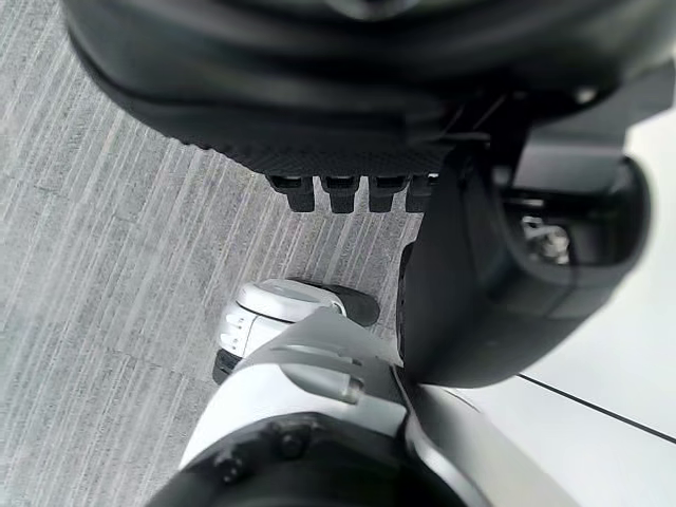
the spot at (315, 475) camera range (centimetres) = 7
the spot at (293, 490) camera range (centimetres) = 7
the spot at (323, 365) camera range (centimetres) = 10
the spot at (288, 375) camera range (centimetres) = 9
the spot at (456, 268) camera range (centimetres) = 6
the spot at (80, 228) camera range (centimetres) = 58
